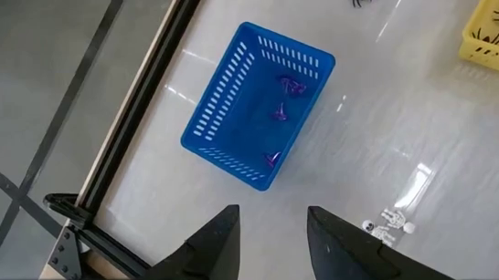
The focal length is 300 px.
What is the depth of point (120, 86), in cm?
146.7
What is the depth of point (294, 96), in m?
0.349
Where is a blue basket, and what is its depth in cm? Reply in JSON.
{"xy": [236, 135], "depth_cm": 36.7}
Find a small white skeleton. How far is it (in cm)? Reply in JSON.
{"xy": [398, 222], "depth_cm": 30.8}
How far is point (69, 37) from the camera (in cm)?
160.1
